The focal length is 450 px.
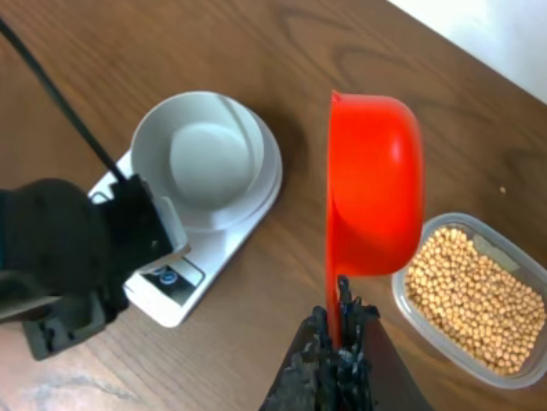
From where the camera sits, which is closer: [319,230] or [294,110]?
[319,230]

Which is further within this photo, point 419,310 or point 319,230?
point 319,230

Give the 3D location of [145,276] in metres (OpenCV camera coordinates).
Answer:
(-0.122, 0.068, 0.456)

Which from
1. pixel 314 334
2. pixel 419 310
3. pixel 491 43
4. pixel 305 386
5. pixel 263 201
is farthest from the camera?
pixel 491 43

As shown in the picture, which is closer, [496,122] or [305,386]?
[305,386]

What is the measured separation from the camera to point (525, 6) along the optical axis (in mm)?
431

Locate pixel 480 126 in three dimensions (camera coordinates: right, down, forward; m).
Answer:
(0.249, -0.095, 0.511)

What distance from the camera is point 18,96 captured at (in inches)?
20.71

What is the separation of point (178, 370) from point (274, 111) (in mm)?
290

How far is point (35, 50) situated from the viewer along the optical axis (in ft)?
1.773

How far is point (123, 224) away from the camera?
0.310 m

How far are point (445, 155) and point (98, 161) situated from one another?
38.7 cm

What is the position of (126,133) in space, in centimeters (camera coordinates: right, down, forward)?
(-16.0, -8.0, 51.3)

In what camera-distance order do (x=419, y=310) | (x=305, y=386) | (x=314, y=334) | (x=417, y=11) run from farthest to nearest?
(x=417, y=11) → (x=419, y=310) → (x=314, y=334) → (x=305, y=386)

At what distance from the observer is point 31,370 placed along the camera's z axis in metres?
0.455

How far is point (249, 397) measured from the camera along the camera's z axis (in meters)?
0.444

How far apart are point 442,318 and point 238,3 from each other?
1.428 feet

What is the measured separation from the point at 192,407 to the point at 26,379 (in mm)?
156

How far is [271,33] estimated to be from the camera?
54.4 centimetres

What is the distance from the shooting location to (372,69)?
529 millimetres

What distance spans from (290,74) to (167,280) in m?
0.270

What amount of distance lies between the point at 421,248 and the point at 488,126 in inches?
8.00

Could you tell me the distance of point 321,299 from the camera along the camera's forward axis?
465 mm
